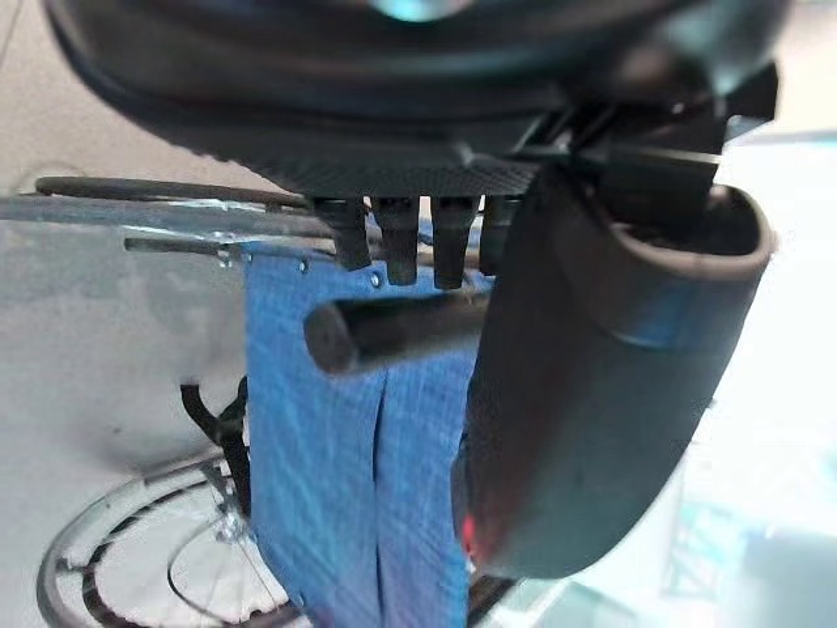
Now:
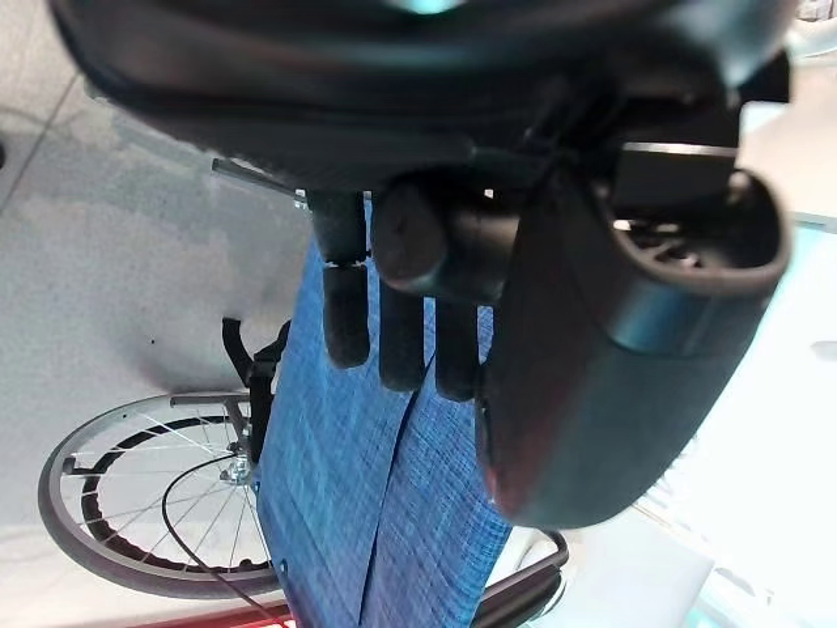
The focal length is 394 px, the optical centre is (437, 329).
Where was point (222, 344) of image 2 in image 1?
[185, 412]
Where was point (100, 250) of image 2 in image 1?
[36, 359]
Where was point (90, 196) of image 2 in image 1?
[11, 310]
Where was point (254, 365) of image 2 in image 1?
[221, 425]
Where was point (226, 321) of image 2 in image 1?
[184, 388]
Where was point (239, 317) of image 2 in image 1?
[196, 381]
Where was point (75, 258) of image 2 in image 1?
[13, 373]
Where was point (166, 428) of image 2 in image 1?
[151, 507]
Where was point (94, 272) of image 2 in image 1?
[37, 382]
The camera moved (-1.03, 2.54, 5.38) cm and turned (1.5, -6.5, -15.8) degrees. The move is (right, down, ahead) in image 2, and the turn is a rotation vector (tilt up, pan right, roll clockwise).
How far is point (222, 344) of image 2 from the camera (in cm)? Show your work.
In image 1: (185, 412)
Lens distortion: small
Without the rotation = (185, 412) rotated by (-1.5, 6.5, 15.8) degrees = (230, 355)
Disparity in y = 355 - 344 = 11 px
Pixels from centre = 355 - 329 = 26 px
Depth = (focal length * move down - pixels from centre * move ahead) / disparity = (394 * 2.54 - 26 * 5.38) / 11 = (1000.76 - 139.88) / 11 = 860.88 / 11 = 78.3 cm
